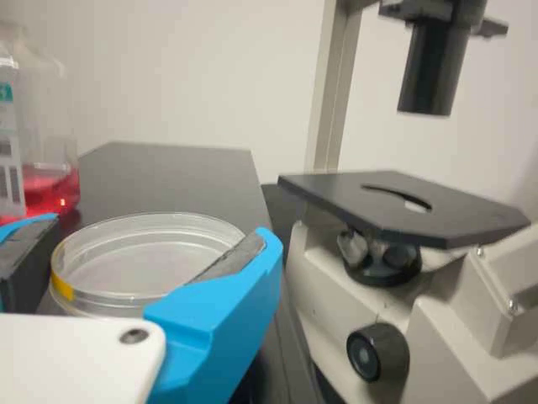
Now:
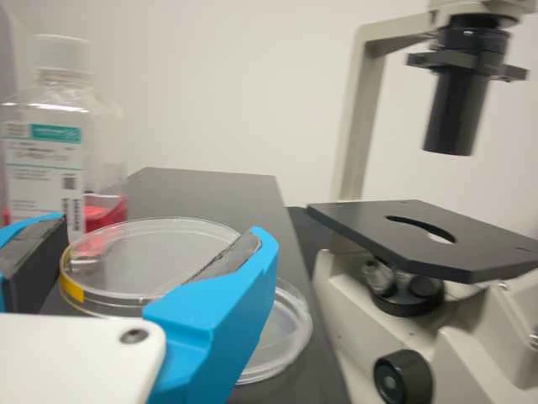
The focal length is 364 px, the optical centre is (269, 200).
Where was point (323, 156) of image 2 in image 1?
[299, 131]
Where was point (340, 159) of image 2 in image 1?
[314, 128]
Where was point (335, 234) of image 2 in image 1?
[310, 206]
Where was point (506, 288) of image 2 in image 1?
[482, 255]
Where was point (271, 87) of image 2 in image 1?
[245, 56]
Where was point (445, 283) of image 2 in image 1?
[421, 253]
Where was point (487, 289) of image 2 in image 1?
[463, 257]
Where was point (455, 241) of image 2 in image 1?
[431, 208]
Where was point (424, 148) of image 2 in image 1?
[400, 109]
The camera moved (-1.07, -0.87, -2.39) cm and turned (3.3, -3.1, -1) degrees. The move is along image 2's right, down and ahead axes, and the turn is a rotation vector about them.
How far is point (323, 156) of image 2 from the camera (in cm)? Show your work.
Same point in image 1: (299, 131)
Lens distortion: small
Corrected for the turn = (299, 131) rotated by (-3.3, 3.1, 1) degrees = (320, 153)
Shift in x = 320 − 323 = -3 px, too small to triangulate
Estimated depth ≈ 105.7 cm
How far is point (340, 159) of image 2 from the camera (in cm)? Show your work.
Same point in image 1: (314, 128)
Lens distortion: small
Corrected for the turn = (314, 128) rotated by (-3.3, 3.1, 1) degrees = (335, 150)
Shift in y = 150 − 159 = -9 px, too small to triangulate
Estimated depth ≈ 47.8 cm
